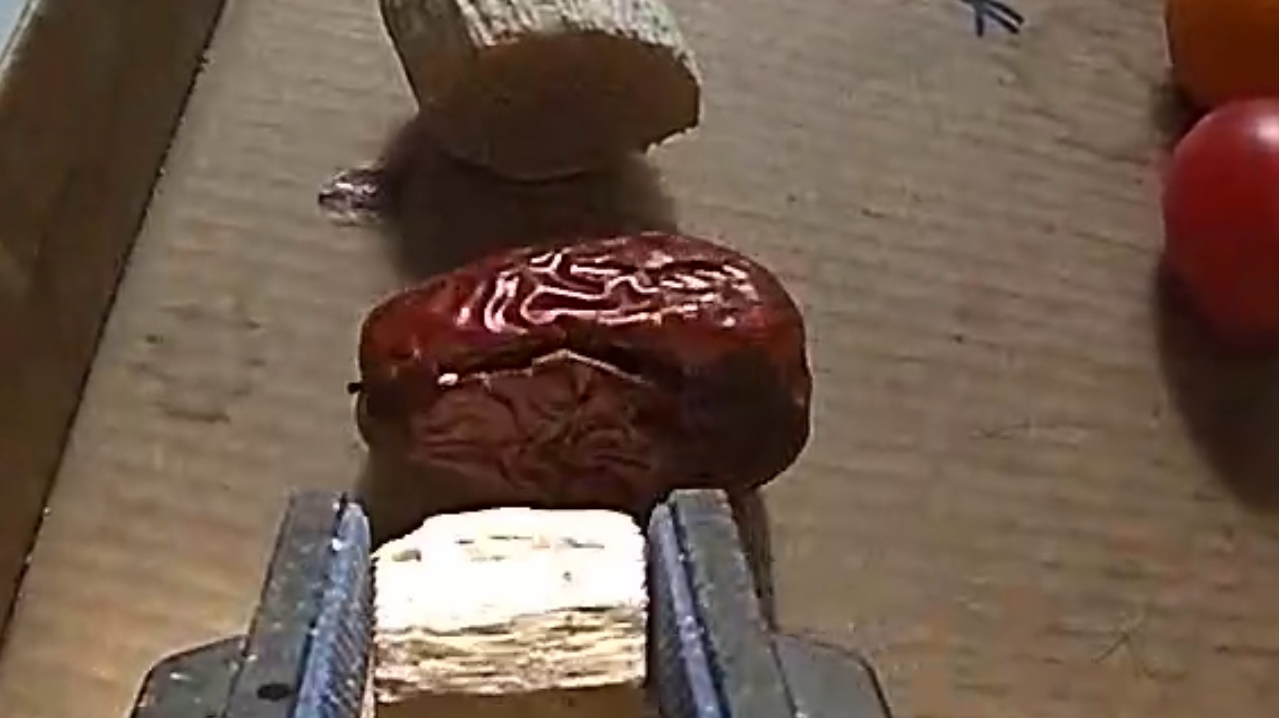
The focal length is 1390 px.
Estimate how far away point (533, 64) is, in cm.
14.7
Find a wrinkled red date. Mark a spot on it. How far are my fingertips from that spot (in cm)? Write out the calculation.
Where the fingertips would meet: pixel (505, 530), depth ≈ 13.1 cm
Wrinkled red date: pixel (596, 374), depth ≈ 12.8 cm
Forward = object depth - fingertip depth = 12.8 - 13.1 = -0.3 cm
Right of the fingertips ≈ 0.8 cm
Down from the fingertips ≈ -1.6 cm
Distance = √(forward² + right² + down²) = √((-0.3)² + 0.8² + (-1.6)²) = 1.8 cm
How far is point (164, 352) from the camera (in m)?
0.149
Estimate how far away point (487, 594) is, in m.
0.114
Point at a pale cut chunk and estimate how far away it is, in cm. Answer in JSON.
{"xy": [544, 57], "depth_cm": 14.7}
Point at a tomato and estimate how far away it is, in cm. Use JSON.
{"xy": [1275, 209], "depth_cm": 15.1}
